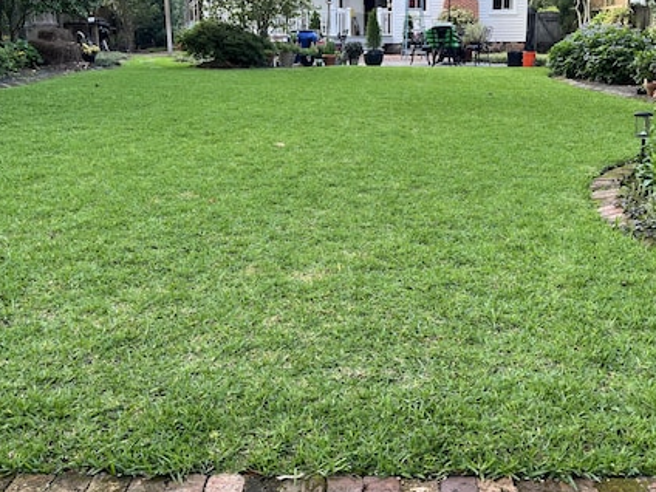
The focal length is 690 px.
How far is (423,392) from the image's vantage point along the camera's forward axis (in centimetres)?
221

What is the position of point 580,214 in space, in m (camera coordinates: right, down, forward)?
(1.47, -0.18, 3.93)

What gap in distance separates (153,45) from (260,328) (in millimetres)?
22678

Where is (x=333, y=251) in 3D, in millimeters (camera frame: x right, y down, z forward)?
(30, 25, 3450)

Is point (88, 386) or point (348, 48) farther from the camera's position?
point (348, 48)

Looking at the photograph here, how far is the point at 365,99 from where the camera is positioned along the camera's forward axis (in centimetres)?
883

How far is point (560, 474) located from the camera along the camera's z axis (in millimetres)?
1850

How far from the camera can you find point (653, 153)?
14.6 feet

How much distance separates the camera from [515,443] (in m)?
1.96

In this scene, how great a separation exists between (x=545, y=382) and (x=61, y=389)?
1.55 metres

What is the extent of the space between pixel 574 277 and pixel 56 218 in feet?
9.14

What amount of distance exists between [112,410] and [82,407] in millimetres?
92

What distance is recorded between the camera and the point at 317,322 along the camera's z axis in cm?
271

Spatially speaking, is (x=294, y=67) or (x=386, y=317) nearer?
(x=386, y=317)

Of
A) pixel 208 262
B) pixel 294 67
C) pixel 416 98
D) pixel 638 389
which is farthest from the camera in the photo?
pixel 294 67

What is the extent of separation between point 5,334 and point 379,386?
141cm

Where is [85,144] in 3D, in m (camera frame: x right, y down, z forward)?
(-2.04, -0.86, 5.99)

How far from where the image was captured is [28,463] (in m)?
1.96

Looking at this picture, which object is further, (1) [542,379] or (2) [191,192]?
(2) [191,192]

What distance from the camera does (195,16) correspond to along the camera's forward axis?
24.6 meters

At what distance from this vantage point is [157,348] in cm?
253

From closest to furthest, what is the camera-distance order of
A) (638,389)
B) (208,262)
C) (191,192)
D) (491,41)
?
(638,389) < (208,262) < (191,192) < (491,41)

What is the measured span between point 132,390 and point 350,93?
25.3 ft
